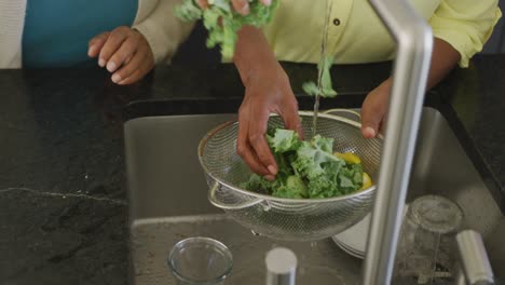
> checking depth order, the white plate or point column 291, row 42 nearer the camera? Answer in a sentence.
In the comparison between the white plate and point column 291, row 42, the closer to the camera is the white plate.
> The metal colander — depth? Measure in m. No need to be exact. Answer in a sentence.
The image puts the metal colander at a depth of 1.5 m.
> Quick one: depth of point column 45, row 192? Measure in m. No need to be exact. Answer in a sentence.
In camera coordinates, point column 45, row 192 has a depth of 1.5 m.
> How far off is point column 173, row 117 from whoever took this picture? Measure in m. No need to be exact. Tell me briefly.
The depth of point column 173, row 117 is 1.8 m.
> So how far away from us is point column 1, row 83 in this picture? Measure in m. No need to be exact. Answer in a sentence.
The camera is separated from point column 1, row 83 by 1.8 m.
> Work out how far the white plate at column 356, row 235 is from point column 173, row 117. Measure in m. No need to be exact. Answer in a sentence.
In the real scene, the white plate at column 356, row 235 and point column 173, row 117 are separated by 0.4 m, point to point.
